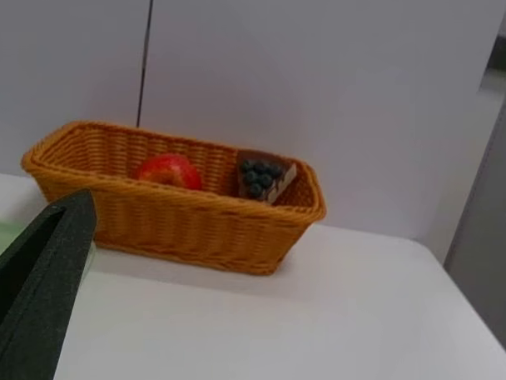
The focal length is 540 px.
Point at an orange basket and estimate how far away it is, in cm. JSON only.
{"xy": [184, 234], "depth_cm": 52.9}
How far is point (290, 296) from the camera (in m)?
0.528
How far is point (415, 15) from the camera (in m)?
0.617
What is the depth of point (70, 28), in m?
0.613
